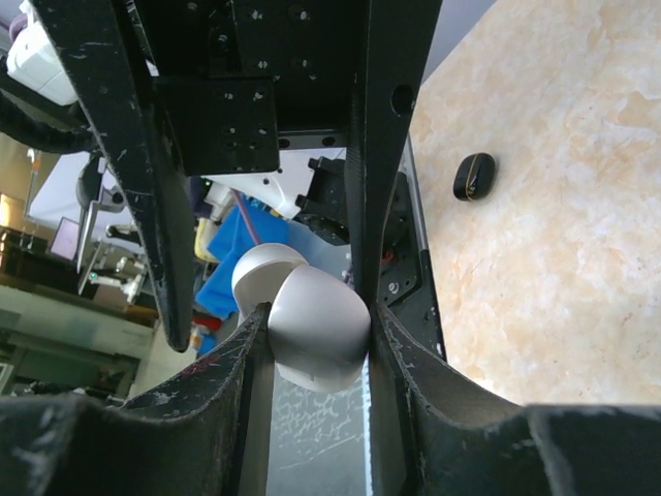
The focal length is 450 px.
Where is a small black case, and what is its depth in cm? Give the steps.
Position in the image: (477, 169)
Endpoints: (468, 200), (482, 153)
Size in the image = sqrt((482 - 468)^2 + (200 - 153)^2) = 49 px
Real size: about 5.1 cm
Depth = focal length * real size / size in the image = 450 * 5.1 / 49 = 46.8 cm
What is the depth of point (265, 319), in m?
0.121
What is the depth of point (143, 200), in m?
0.138
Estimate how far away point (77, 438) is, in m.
0.033
